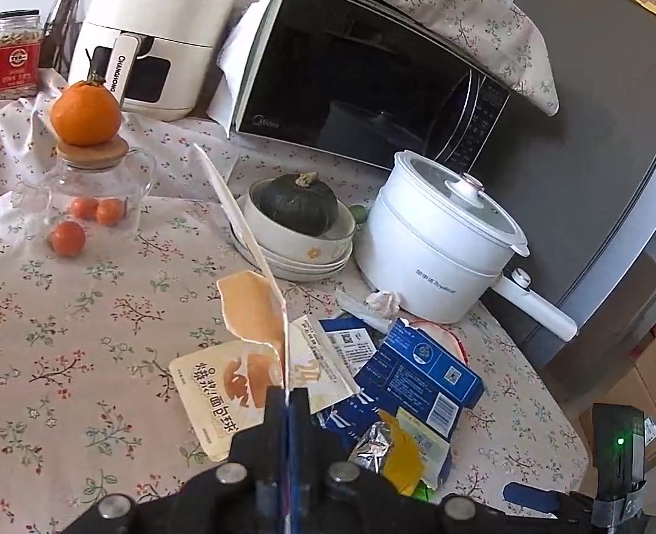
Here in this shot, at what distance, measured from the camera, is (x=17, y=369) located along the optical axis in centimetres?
23.2

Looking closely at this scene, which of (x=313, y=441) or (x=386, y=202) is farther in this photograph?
(x=386, y=202)

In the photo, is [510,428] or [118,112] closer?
[118,112]

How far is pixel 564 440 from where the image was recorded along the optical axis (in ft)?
1.517

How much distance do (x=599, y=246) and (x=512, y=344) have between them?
0.869 ft

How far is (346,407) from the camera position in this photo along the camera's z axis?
31.6 cm

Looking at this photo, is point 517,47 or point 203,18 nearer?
point 203,18

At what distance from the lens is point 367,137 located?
0.597m

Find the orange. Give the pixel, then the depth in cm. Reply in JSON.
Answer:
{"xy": [85, 112], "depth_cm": 29.4}

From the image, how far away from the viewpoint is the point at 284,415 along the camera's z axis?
102 mm

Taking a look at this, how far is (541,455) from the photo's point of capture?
418mm

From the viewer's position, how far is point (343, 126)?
1.850 ft

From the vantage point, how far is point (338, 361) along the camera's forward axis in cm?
34.5

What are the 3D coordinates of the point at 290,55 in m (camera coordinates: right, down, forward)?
(-0.044, -0.292, 0.454)

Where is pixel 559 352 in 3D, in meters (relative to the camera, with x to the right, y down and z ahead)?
(0.476, 0.157, 0.640)

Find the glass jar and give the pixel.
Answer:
(102, 190)

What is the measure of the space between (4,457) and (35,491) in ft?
0.126

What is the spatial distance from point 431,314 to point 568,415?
100.5 centimetres

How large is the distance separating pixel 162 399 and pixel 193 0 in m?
0.539
